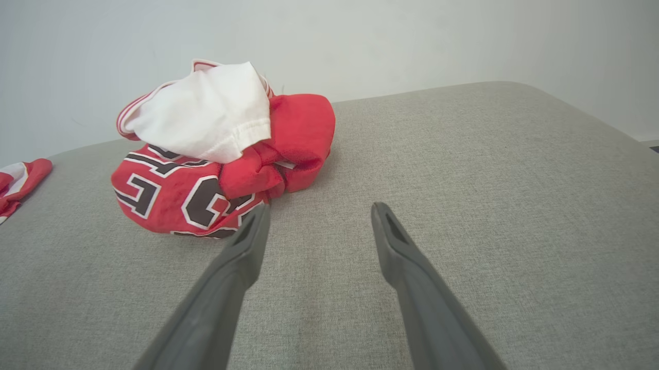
**Camera distance of the garment? Use inches. Leave out the unit.**
8.0

**For my lab report, what is the width of the garment? Use inches. Leave out the unit.**
4.0

